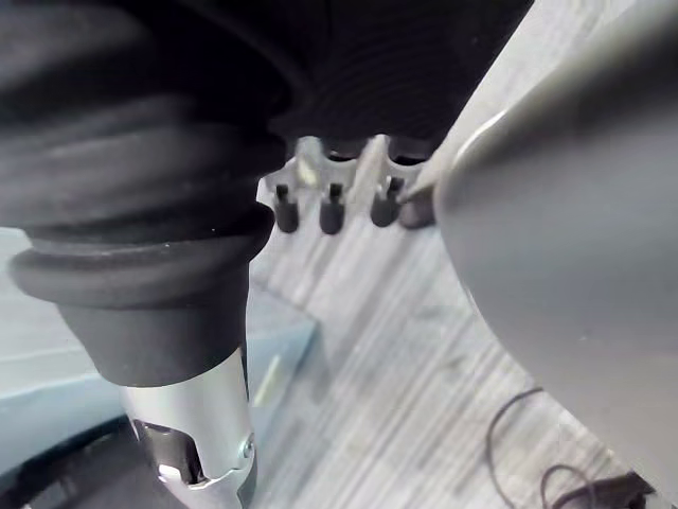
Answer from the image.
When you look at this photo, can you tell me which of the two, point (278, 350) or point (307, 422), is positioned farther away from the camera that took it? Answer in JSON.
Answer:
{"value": "point (307, 422)"}
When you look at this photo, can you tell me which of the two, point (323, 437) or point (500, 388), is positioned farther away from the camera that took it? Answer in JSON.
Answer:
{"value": "point (323, 437)"}
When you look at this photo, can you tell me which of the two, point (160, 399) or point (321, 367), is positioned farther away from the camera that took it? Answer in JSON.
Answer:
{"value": "point (321, 367)"}
